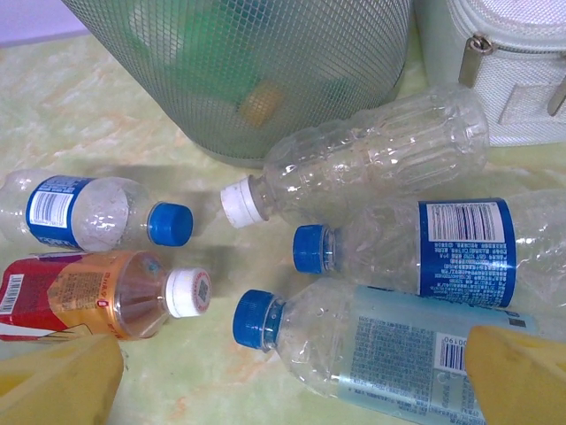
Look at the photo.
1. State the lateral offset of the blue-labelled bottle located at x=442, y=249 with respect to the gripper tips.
74 mm right
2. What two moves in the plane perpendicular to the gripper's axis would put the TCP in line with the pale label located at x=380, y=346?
41 mm right; 46 mm down
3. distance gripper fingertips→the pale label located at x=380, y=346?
approximately 76 mm
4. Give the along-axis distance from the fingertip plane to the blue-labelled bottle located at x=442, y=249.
approximately 73 mm
